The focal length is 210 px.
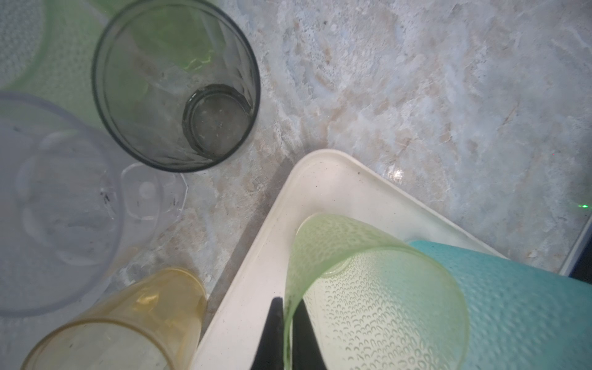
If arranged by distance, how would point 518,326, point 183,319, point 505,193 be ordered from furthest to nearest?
point 505,193
point 183,319
point 518,326

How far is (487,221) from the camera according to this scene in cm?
19.8

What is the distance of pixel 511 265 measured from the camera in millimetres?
113

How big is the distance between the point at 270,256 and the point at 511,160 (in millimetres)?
240

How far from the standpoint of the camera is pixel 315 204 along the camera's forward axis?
18.0 centimetres

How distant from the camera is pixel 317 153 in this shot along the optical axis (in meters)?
0.17

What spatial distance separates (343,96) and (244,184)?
110 millimetres

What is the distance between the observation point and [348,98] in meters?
0.18

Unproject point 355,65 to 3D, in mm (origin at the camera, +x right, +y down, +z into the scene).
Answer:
(55, -99, 177)

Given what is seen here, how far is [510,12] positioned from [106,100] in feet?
1.03

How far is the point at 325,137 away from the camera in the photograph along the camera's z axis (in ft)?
0.59

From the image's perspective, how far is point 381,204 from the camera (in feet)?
0.61

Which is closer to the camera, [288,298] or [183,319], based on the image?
[288,298]

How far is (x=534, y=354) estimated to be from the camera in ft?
0.26

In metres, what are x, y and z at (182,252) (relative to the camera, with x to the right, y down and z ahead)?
(-0.093, 0.049, 0.176)

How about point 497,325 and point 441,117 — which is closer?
point 497,325

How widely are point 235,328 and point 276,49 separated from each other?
22.5 centimetres
